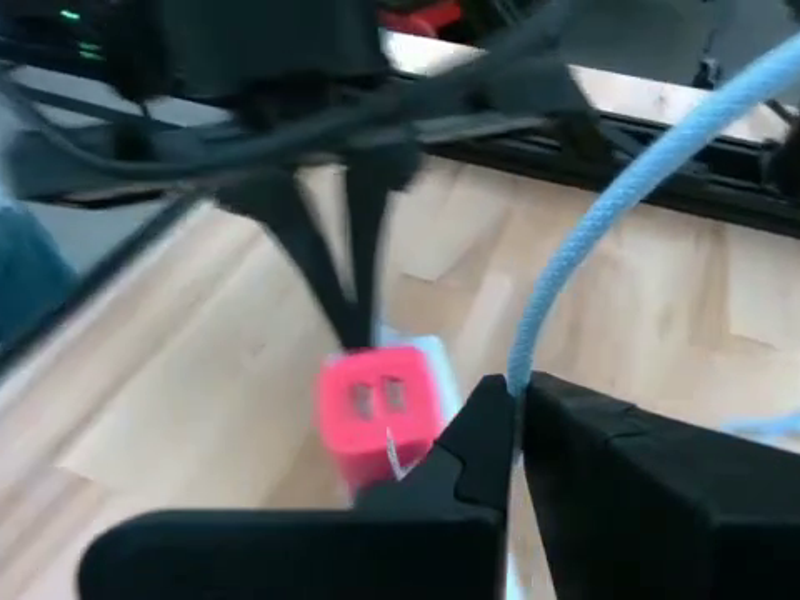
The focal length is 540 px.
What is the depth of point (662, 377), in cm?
25.0
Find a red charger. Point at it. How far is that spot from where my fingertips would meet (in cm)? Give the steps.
Where the fingertips would meet: at (507, 394), depth ≈ 10.9 cm
Red charger: at (377, 399), depth ≈ 15.3 cm
Forward = object depth - fingertip depth = 15.3 - 10.9 = 4.4 cm
Right of the fingertips ≈ -3.2 cm
Down from the fingertips ≈ 0.9 cm
Total distance = √(forward² + right² + down²) = √(4.4² + (-3.2)² + 0.9²) = 5.5 cm
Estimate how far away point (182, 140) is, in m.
0.17
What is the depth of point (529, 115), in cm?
18.4
